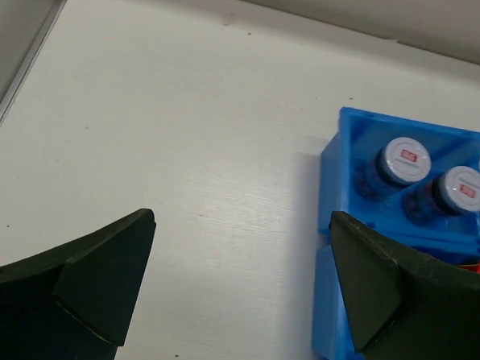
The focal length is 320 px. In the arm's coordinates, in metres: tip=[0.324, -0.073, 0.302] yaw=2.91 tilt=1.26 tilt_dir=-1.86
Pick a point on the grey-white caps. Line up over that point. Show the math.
Grey-white caps: pixel (404, 155)
Going straight down, the gripper lands at: (209, 271)
Offset right in the picture ≈ 0.233 m
Offset up in the picture ≈ 0.139 m
Picture right, in the arm's axes = (cos(yaw), sin(yaw)) = (cos(2.91), sin(2.91)) = (-0.973, 0.230)
Picture up, in the arm's axes = (-sin(yaw), cos(yaw)) = (-0.230, -0.973)
Move = offset right × picture right + offset up × picture up = 0.233 × (-0.973, 0.230) + 0.139 × (-0.230, -0.973) = (-0.259, -0.082) m
New position = tip + move = (0.324, -0.073) + (-0.259, -0.082) = (0.065, -0.155) m
Length of the move = √((-0.259)² + (-0.082)²) = 0.272 m
Lined up already (within 0.02 m)? 0.272 ≥ 0.02, so no
